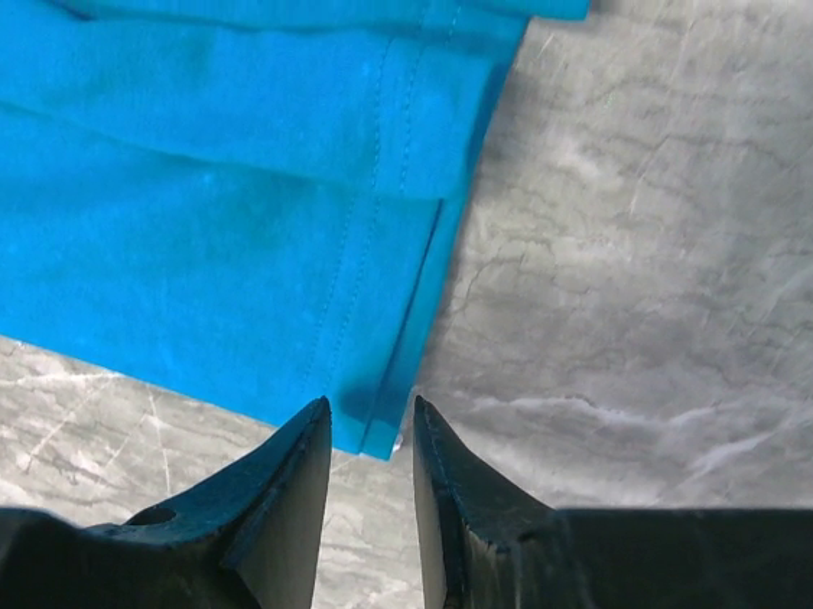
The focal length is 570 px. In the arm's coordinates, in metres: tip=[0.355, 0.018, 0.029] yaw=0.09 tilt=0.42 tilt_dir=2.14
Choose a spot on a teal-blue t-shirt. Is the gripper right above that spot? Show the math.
Teal-blue t-shirt: pixel (175, 218)
Going straight down, the gripper lands at: (379, 389)
Gap right in the image ≈ -0.053 m
Gap up in the image ≈ 0.047 m
Image right, in the arm's axes = (cos(yaw), sin(yaw)) = (cos(0.09), sin(0.09)) = (0.996, 0.090)
Image up, in the arm's axes = (-sin(yaw), cos(yaw)) = (-0.090, 0.996)
Move = gap right * image right + gap up * image up = -0.053 * (0.996, 0.090) + 0.047 * (-0.090, 0.996) = (-0.057, 0.042) m
Goal = tip + move = (0.355, 0.018) + (-0.057, 0.042) = (0.298, 0.060) m
Distance to move = sqrt((-0.057)^2 + 0.042^2) = 0.071 m
Lined up (within 0.02 m)? 0.071 >= 0.02, so no
